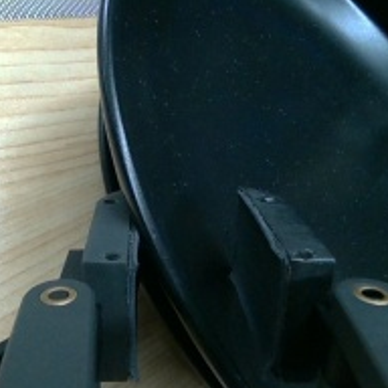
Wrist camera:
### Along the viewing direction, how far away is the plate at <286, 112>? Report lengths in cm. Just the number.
16.9

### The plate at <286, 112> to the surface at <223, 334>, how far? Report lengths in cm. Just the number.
10.1

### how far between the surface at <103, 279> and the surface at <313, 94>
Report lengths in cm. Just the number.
14.0

